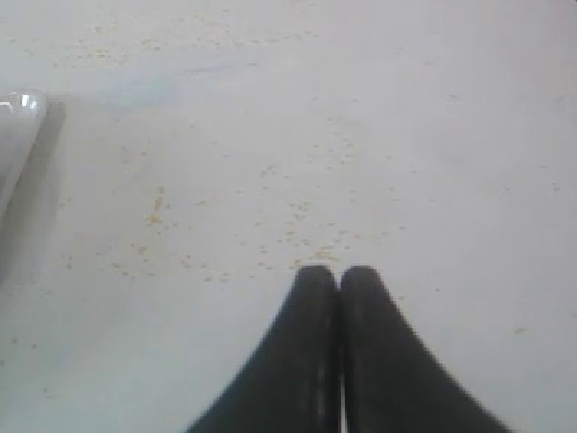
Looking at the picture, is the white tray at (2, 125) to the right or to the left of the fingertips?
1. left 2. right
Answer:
1
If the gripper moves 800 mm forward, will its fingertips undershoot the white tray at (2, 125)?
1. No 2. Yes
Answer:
1
